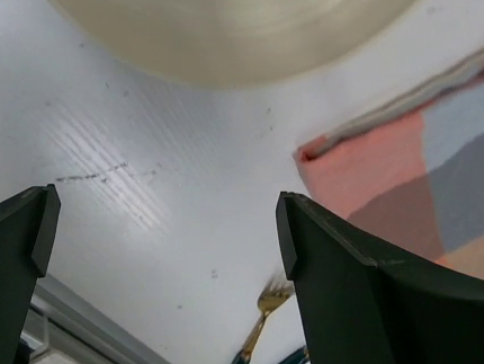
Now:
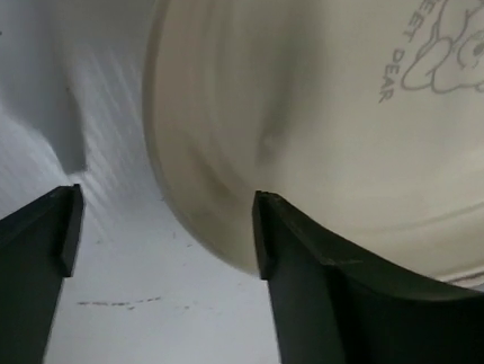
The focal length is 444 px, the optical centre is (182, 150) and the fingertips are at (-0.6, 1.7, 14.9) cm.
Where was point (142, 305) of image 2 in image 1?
[112, 175]
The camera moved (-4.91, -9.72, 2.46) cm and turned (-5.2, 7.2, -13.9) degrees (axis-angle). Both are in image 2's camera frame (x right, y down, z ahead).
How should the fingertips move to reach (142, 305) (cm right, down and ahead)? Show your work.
Same point in image 1: (112, 175)
Lens distortion: small
Without the rotation = (112, 175) rotated by (5.2, -7.2, 13.9) degrees = (55, 110)
Disparity in y = 110 - 305 = -195 px
Pixels from centre = 110 - 150 = -40 px
Depth = (focal length * move down - pixels from centre * move ahead) / disparity = (444 * (-9.72) - (-40) * 2.46) / (-195) = (-4315.68 - (-98.4)) / (-195) = -4217.28 / (-195) = 21.6 cm
Right of the camera = (x - centre x) * depth / focal length = (142 - 182) * 21.6 / 444 = -1.9 cm
Down from the camera = (y - centre y) * depth / focal length = (305 - 150) * 21.6 / 444 = 7.5 cm
From the fingertips = (right, down, depth) - fingertips = (-1.9, 7.5, 21.6) - (-0.6, 1.7, 14.9) = (-1.3, 5.8, 6.7) cm
Between the fingers? no
